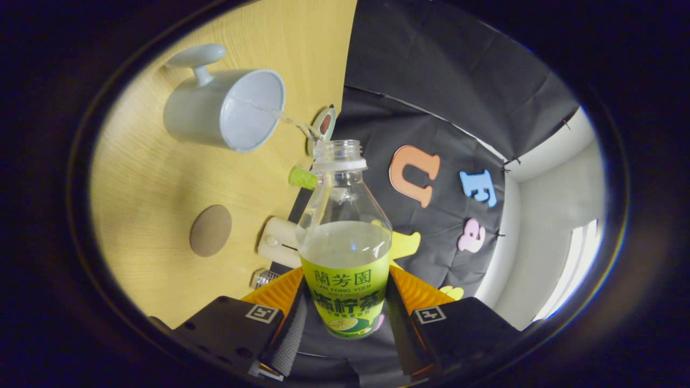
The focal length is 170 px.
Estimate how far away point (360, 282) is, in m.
0.10
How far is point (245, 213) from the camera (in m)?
0.33
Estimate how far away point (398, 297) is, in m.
0.10
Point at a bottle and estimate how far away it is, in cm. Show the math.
Pixel: (343, 227)
Edges: (297, 239), (391, 239)
Apparent size = 391 − 297 = 94 px
Physical size ≈ 6.0 cm
Distance from the camera = focal length × physical size / apparent size = 170 × 6.0 / 94 = 10.9 cm
